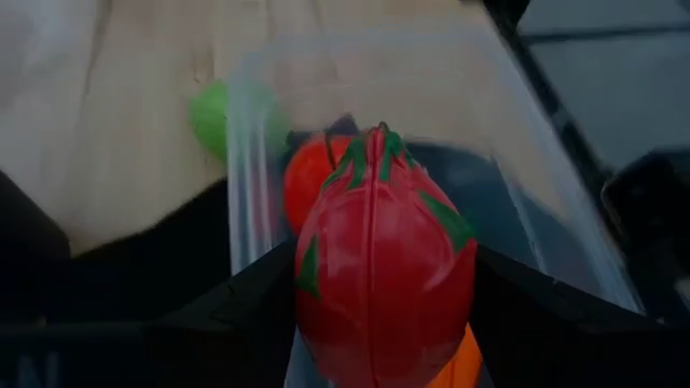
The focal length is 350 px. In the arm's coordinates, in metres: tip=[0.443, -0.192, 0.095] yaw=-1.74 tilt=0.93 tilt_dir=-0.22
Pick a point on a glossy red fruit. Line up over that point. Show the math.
Glossy red fruit: pixel (385, 259)
Going straight down, the gripper lands at: (380, 258)
Offset right in the image: about -0.005 m
Offset up in the image: about -0.015 m
Image right, in the arm's axes = (cos(yaw), sin(yaw)) = (cos(-1.74), sin(-1.74)) = (-0.168, -0.986)
Image up, in the arm's axes = (-sin(yaw), cos(yaw)) = (0.986, -0.168)
Move = offset right * image right + offset up * image up = -0.005 * (-0.168, -0.986) + (-0.015) * (0.986, -0.168) = (-0.014, 0.007) m
Goal = tip + move = (0.443, -0.192) + (-0.014, 0.007) = (0.429, -0.185) m
Length of the move = sqrt((-0.014)^2 + 0.007^2) = 0.016 m
Lined up before moving (within 0.02 m)? 0.016 < 0.02, so yes
